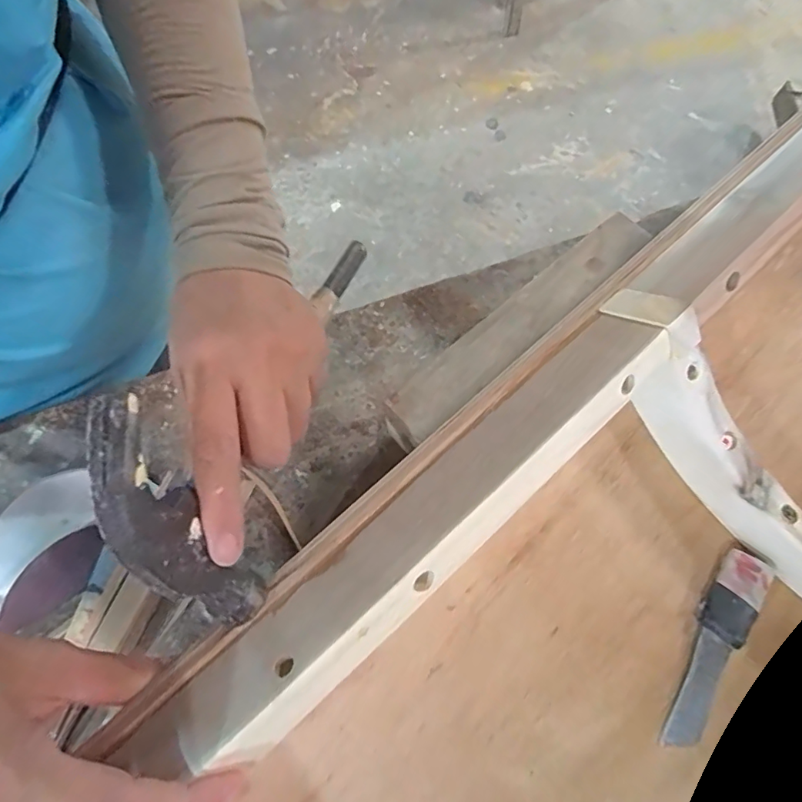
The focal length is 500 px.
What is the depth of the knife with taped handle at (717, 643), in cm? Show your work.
Edge pixels: (754, 555), (665, 745)
Physical span ~ 11.8 cm
Apparent span = sqrt((754 - 665)**2 + (745 - 555)**2) = 210 px
Depth = focal length * physical span / apparent span = 500 * 11.8 / 210 = 28.1 cm
